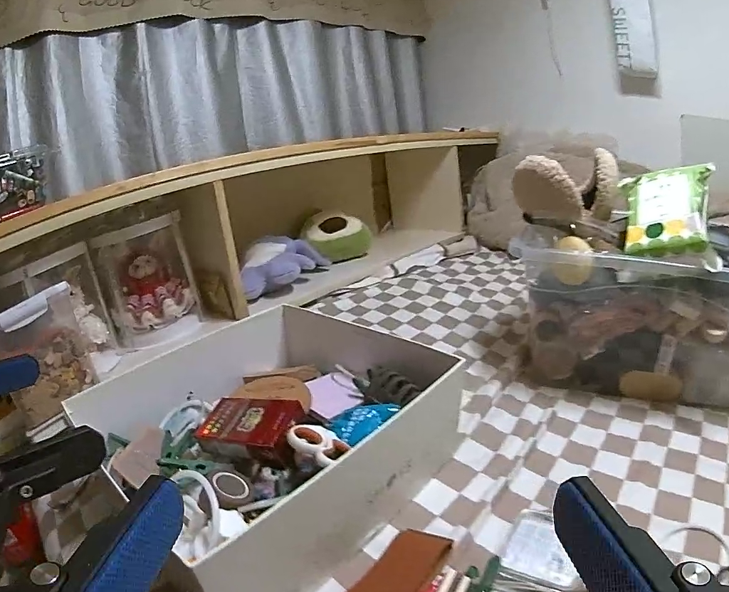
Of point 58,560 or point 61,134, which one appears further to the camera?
point 61,134

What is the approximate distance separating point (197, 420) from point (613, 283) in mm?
493

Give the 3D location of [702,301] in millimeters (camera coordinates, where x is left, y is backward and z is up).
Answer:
(-401, -413, 8)

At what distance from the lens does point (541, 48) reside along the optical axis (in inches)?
45.29

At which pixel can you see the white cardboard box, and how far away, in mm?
[337,504], 285 mm

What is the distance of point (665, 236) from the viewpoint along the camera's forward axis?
409 mm

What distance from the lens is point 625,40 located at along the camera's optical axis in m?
0.881

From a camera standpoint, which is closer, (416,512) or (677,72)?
(416,512)

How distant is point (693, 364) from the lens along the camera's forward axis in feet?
1.451

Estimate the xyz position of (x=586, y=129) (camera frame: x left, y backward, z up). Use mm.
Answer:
(-663, -1148, 527)

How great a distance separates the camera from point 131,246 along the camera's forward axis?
710 mm

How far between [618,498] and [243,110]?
1.102 metres

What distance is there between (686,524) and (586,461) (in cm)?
13.7

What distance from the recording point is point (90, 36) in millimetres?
701

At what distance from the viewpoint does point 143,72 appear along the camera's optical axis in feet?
2.610

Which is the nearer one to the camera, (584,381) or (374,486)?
(374,486)

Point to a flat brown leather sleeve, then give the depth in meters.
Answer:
(391,579), 0.279 meters

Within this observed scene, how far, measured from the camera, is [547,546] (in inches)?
11.46

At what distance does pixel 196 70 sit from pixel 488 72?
36.22 inches
